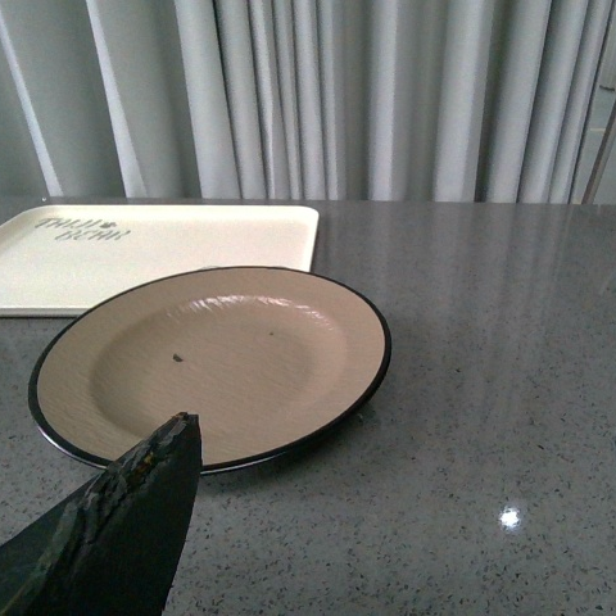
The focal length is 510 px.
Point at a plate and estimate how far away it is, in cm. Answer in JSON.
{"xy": [374, 338], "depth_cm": 34.3}
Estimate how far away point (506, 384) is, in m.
0.375
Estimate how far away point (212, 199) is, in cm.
73.1
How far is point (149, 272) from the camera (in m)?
0.528
